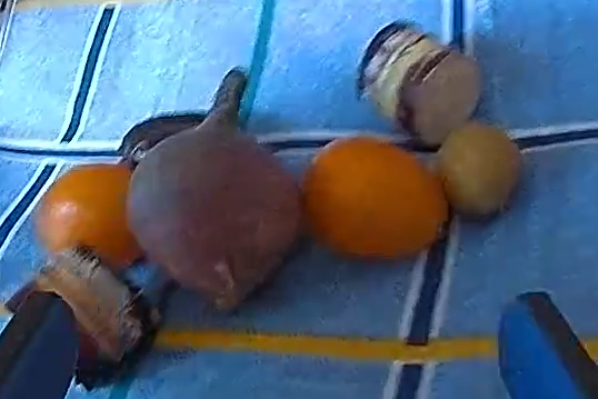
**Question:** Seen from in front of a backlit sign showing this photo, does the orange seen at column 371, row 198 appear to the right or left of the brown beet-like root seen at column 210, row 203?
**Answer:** right

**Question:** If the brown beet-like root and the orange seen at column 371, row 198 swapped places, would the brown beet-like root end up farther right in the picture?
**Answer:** yes

